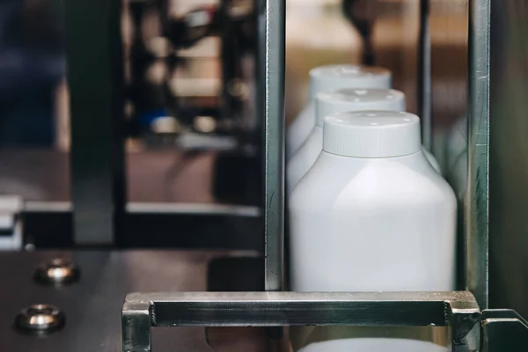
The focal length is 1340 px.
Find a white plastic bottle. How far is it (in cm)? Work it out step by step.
Location: (333, 107)
Opposite edges: (286, 166), (390, 89)
Span in the image = sqrt((390 - 286)^2 + (166 - 89)^2) = 129 px
True span ≈ 7.2 cm
Distance from the camera = focal length * true span / span in the image = 1340 * 7.2 / 129 = 74.8 cm
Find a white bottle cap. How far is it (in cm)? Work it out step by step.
Location: (371, 134)
Opposite edges: (323, 134), (419, 134)
Span in the image = 419 - 323 = 96 px
True span ≈ 4.7 cm
Distance from the camera = focal length * true span / span in the image = 1340 * 4.7 / 96 = 65.6 cm
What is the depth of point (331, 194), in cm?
64.8
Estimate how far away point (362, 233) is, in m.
0.647
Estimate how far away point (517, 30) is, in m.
0.651
